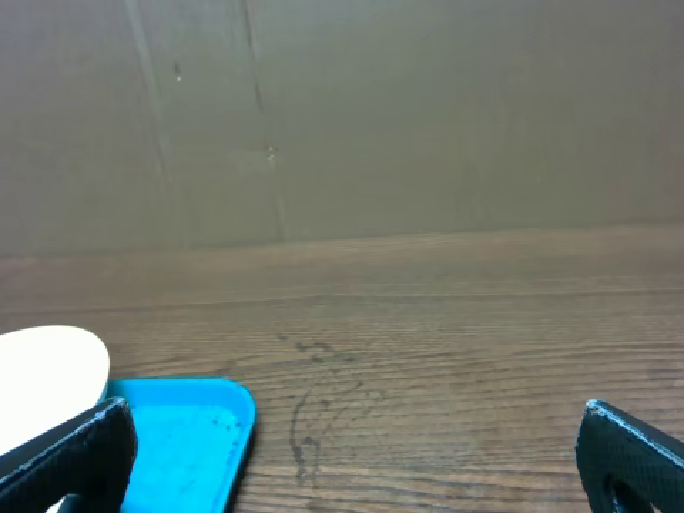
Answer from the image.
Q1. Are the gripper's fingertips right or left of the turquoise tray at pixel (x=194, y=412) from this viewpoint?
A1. right

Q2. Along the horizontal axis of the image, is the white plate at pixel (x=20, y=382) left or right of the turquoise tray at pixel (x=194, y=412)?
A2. left

